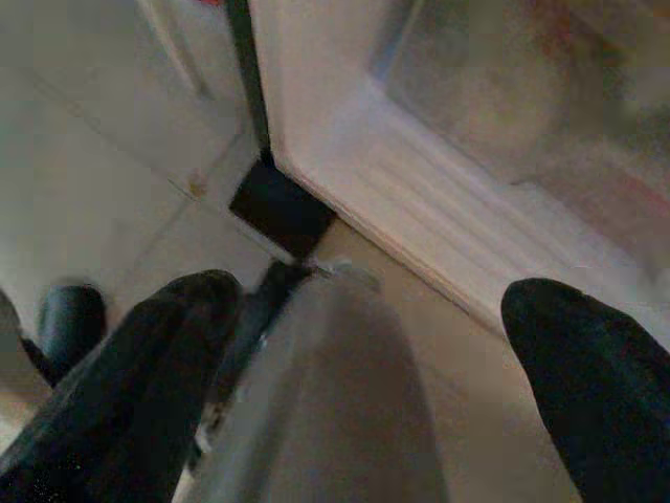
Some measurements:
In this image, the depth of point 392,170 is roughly 383 mm.
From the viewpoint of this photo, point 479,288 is 401 mm away.
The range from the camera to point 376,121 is 377 mm.
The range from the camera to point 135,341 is 67 mm.
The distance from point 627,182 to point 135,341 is 392 mm.
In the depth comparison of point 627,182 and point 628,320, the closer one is point 628,320.
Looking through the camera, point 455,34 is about 301 mm away.
